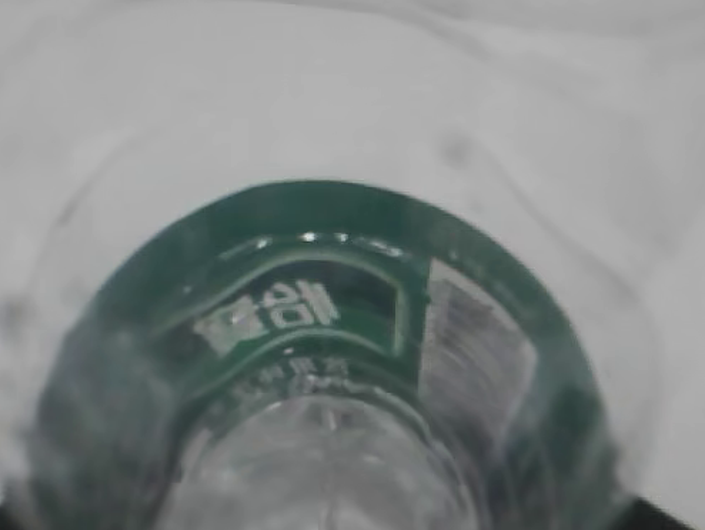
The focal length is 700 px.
Need the farther of the surface at <67, 22> and the surface at <16, 179> from the camera.

The more distant is the surface at <67, 22>.

Estimate the distance between the camera and the surface at <424, 110>.

I'd say 11.2 in.

Give the depth of the surface at <132, 127> relative to the camera.

It's roughly 10.3 in from the lens.

Find the depth of the surface at <597, 269>.

8.5 in.

